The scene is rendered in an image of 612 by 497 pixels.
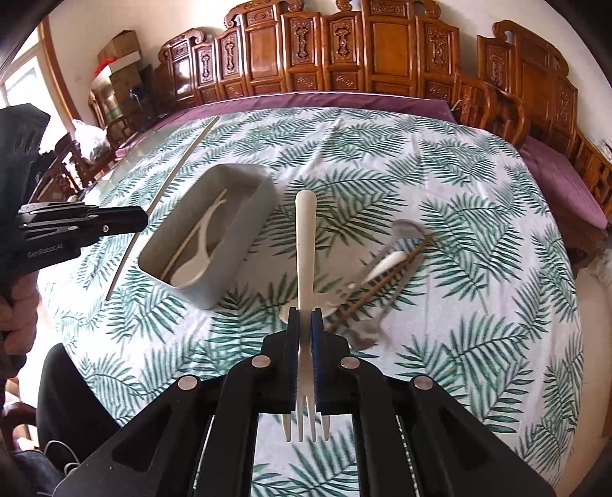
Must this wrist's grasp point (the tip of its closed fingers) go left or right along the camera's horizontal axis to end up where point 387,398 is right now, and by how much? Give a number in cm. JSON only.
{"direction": "right", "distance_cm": 2.4}

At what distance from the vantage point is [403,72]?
2.650 ft

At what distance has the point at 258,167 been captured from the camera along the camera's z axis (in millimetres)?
322

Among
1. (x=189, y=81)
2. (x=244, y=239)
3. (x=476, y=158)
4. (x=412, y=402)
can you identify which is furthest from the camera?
(x=189, y=81)

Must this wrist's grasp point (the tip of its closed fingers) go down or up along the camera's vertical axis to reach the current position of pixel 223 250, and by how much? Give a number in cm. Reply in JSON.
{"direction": "up", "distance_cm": 4.5}

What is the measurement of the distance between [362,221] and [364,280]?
0.302ft

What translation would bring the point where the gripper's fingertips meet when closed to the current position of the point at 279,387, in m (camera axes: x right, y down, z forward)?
(-0.010, 0.007, -0.058)

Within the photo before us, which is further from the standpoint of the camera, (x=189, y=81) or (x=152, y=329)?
(x=189, y=81)

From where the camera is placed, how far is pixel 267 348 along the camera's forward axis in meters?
0.090

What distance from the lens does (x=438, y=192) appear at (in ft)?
1.038

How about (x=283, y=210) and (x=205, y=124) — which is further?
(x=205, y=124)

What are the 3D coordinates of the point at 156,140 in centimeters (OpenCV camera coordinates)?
(-56.6, -44.9, 68.6)

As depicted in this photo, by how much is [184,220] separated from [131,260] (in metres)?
0.134

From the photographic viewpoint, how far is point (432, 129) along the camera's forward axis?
44.4 centimetres

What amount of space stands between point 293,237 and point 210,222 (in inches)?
5.48

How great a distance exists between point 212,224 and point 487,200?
44.4cm

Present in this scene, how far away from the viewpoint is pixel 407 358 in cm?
19.6

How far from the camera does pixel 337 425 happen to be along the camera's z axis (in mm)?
171

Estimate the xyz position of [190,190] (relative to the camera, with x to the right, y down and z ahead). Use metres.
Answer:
(-0.171, -0.101, 0.313)

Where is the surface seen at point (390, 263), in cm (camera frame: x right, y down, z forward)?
(9.5, 0.6, 24.9)

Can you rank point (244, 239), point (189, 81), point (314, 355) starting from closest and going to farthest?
point (314, 355) → point (244, 239) → point (189, 81)

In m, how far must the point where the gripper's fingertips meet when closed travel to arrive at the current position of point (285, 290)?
0.131

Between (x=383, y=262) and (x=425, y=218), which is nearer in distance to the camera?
(x=383, y=262)

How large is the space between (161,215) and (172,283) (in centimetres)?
20.1

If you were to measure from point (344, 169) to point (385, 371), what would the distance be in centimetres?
31.0

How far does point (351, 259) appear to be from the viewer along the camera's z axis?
270 millimetres

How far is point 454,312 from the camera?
21.2cm
